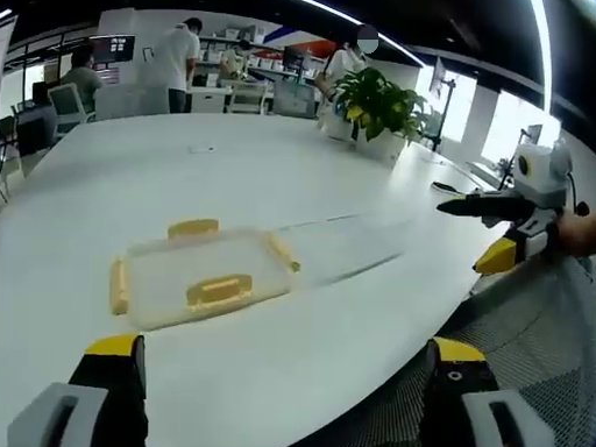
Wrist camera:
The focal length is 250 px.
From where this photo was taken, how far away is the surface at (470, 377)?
6.2 cm
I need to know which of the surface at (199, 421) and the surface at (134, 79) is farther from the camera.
the surface at (134, 79)
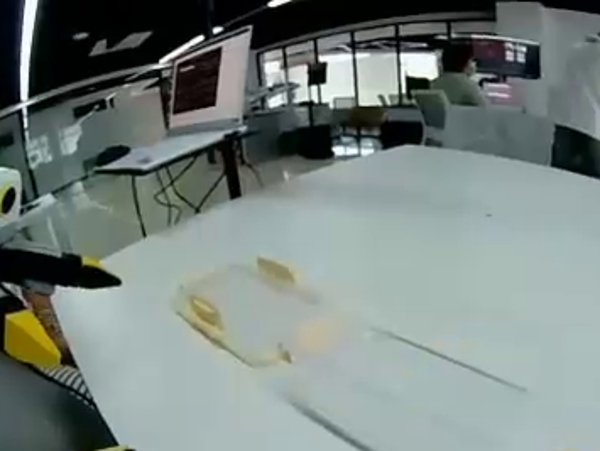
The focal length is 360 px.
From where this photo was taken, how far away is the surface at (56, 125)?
459.4 cm
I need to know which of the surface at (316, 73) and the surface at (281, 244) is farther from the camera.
the surface at (316, 73)
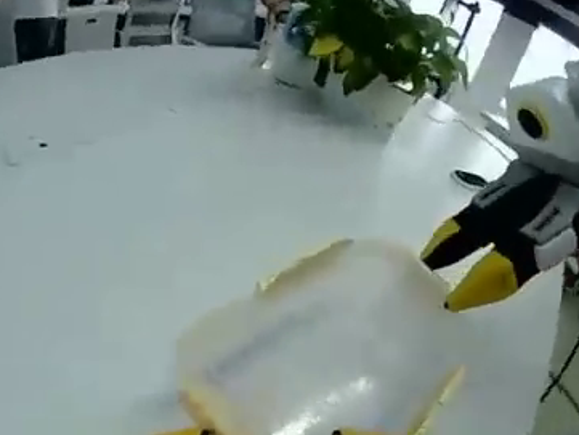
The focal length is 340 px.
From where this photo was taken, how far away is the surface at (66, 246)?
24.4 cm
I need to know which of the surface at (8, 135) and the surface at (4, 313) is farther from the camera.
the surface at (8, 135)
